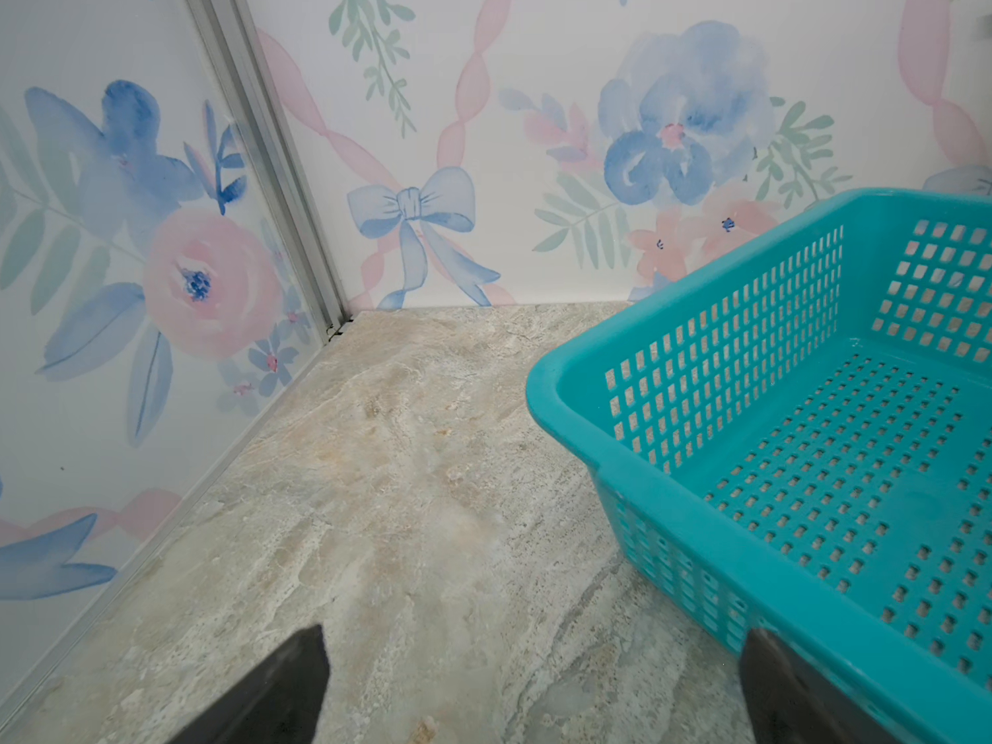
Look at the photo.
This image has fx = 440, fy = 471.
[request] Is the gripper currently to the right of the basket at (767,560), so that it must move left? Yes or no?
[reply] No.
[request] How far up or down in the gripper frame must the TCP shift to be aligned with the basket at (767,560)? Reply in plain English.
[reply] 0.3cm up.
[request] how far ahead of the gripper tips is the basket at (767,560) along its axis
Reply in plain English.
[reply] Roughly 1.9cm ahead of the tips.
